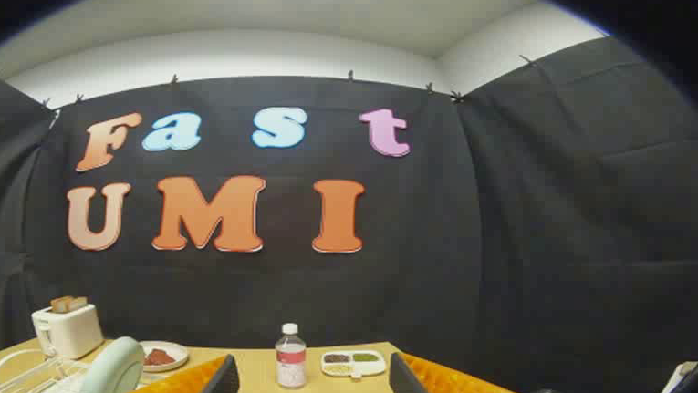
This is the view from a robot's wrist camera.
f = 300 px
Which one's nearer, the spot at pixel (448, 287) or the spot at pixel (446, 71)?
spot at pixel (448, 287)
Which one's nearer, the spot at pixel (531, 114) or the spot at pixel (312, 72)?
spot at pixel (531, 114)
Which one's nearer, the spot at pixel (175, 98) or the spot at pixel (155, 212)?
spot at pixel (155, 212)
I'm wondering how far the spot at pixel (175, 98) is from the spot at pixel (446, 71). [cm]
119.1
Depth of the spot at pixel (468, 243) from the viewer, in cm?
93.8
